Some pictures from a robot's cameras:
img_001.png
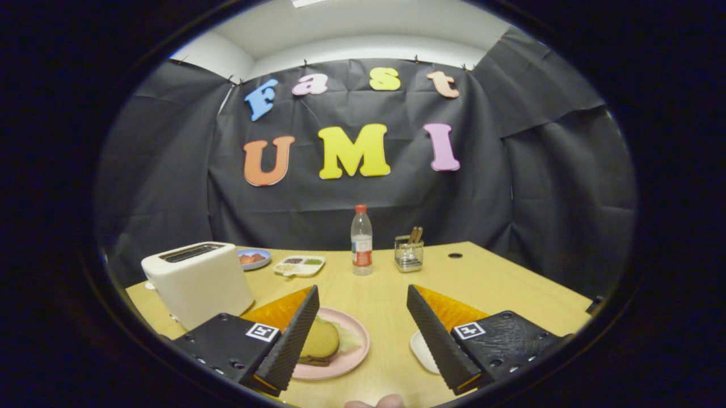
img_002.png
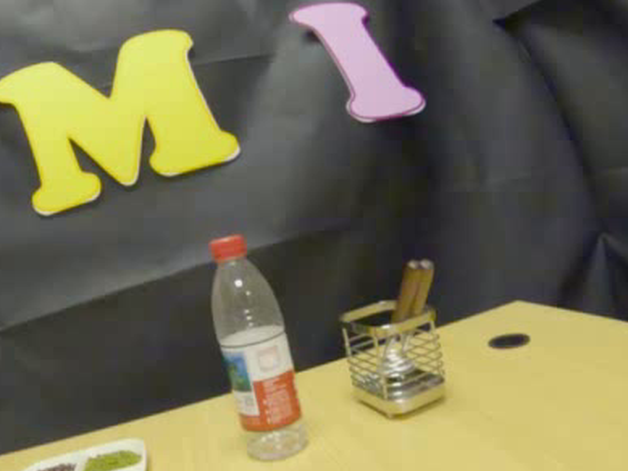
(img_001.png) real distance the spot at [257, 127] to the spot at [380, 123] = 29.8 inches
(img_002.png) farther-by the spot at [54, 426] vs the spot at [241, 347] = 9.8 inches
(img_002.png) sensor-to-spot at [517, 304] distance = 36.2 inches
